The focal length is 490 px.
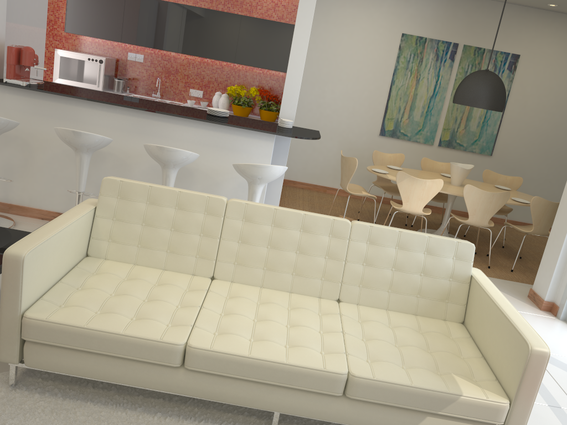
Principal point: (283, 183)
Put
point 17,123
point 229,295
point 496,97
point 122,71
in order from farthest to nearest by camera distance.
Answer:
point 122,71, point 496,97, point 17,123, point 229,295

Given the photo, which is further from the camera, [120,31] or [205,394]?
[120,31]

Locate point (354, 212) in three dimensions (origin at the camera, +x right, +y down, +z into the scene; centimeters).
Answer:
(99, 40, 684)

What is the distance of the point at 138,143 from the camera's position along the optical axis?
14.4ft

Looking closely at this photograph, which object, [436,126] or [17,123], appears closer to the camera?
[17,123]

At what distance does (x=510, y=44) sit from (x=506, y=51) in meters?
0.10

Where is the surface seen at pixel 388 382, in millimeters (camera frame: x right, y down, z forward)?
(494, 935, 2306)

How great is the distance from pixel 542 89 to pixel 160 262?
645 centimetres

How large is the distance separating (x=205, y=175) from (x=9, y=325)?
2326mm

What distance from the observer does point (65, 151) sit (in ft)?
14.6

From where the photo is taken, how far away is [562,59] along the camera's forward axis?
23.2 feet

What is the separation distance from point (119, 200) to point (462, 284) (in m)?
2.17

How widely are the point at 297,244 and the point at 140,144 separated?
2073 mm

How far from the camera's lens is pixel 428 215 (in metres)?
7.41

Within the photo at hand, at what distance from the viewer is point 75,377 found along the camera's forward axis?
259 centimetres

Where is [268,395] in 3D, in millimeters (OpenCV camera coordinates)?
(-70, 1017, 2347)

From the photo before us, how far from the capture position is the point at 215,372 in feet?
7.60

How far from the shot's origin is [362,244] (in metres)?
3.03

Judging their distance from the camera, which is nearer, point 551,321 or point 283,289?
point 283,289

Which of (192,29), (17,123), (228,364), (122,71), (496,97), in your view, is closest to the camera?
(228,364)

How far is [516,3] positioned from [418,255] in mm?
5474

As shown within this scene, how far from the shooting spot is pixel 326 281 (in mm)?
3016

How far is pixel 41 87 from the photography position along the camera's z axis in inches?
172
